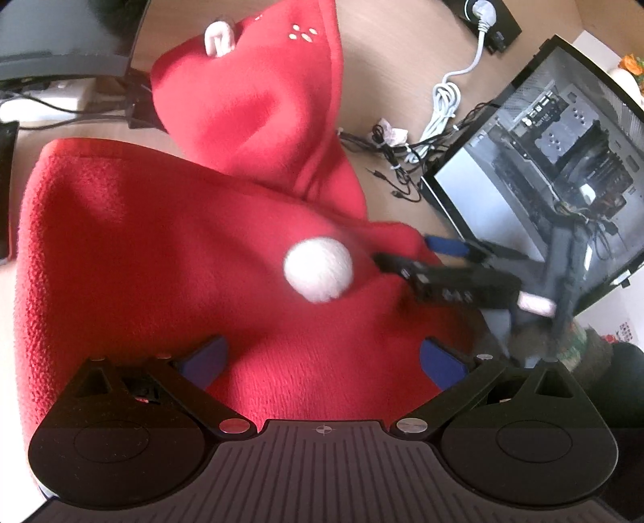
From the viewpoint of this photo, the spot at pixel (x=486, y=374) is 77 mm away.
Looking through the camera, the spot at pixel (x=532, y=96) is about 335 mm away.
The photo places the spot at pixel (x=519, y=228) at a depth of 395 mm.
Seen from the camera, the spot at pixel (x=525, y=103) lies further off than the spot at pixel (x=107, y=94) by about 114 mm.
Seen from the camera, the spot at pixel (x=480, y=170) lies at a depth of 440 mm.
